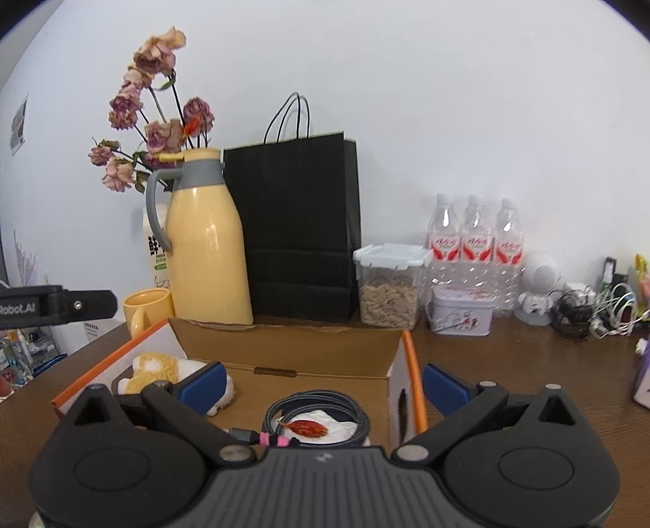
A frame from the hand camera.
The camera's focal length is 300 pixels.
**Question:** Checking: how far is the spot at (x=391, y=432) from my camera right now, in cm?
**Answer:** It's about 27.1 centimeters away.

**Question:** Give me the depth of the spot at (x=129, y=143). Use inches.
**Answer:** The depth is 27.1 inches.

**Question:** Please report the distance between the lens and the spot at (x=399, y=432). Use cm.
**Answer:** It's about 23.9 centimeters away.

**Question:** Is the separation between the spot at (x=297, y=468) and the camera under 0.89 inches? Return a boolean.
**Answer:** False

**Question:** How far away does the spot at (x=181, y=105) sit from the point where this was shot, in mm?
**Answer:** Estimated at 602 millimeters.

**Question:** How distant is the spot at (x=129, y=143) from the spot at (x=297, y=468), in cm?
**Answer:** roughly 98.9 centimeters

